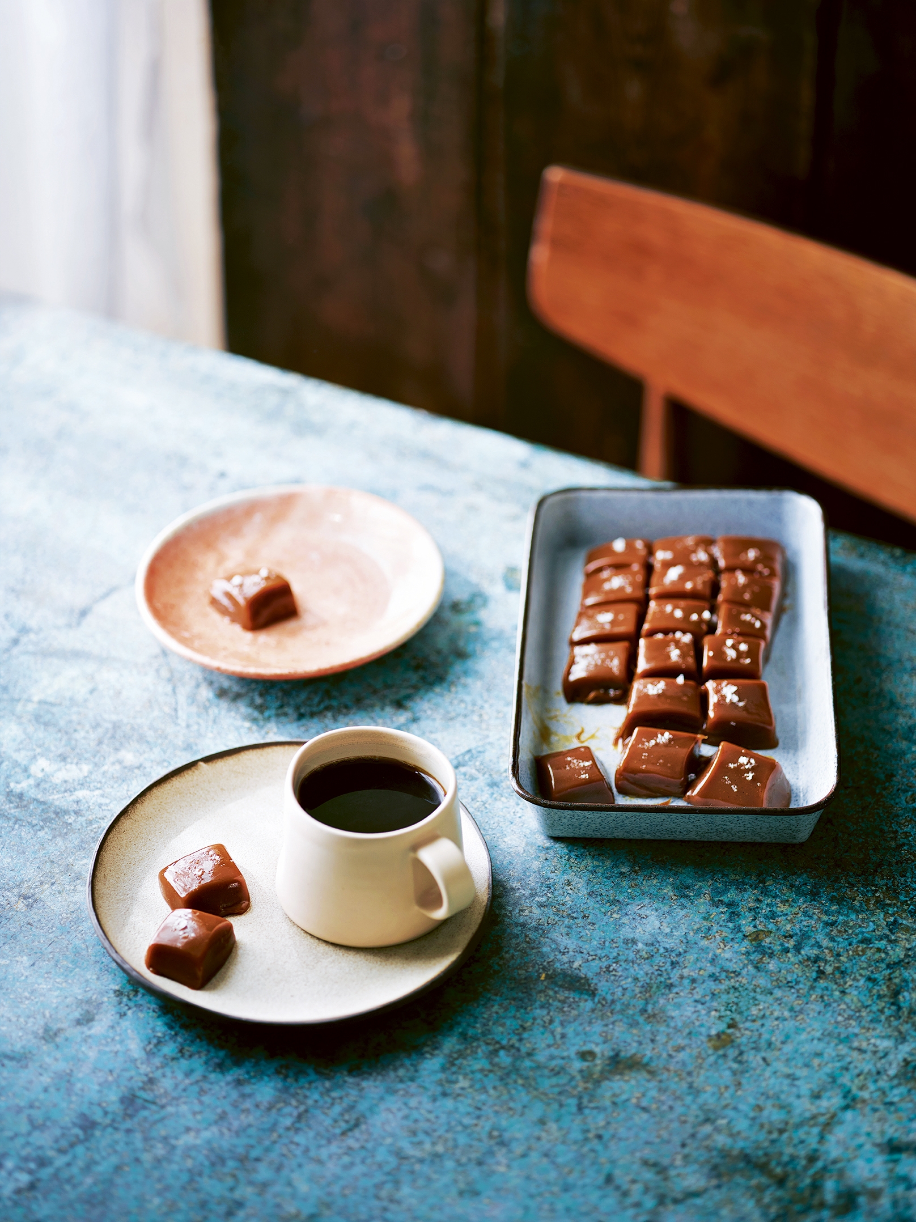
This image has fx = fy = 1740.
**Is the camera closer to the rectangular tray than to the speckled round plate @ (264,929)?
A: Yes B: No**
B: No

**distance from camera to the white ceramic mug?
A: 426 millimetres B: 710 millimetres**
B: 710 millimetres

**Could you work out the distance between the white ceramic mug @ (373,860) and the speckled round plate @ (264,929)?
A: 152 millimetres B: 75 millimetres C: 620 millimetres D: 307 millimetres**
B: 75 millimetres

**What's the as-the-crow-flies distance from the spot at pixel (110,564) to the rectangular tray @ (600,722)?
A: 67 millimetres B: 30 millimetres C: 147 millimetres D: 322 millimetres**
D: 322 millimetres

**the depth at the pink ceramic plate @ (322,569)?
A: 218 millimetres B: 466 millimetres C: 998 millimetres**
C: 998 millimetres

